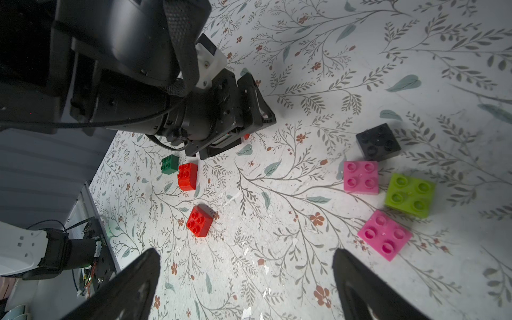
Flicking between left and right images of a stereo camera here, which would appear to jump less: the black brick at (378,142) or the dark green brick at (170,164)?
[a] the dark green brick
[b] the black brick
a
A speaker who always confuses left and right asks for 'the left one' of the black brick at (378,142) and the dark green brick at (170,164) in this picture. Which do they actually want, the dark green brick at (170,164) or the black brick at (378,142)?
[a] the black brick
[b] the dark green brick
a
A bar sliding in from the left side of the image would reach which one last, the dark green brick at (170,164) or the lime green brick at (410,195)?
[a] the lime green brick
[b] the dark green brick
a
If this image loads line by line from the bottom up, which of the lime green brick at (410,195) or the black brick at (378,142) appears on screen first?
[a] the black brick
[b] the lime green brick
b
Considering only the black brick at (378,142) and the dark green brick at (170,164), is the black brick at (378,142) in the background or the foreground?
[a] the background
[b] the foreground
b
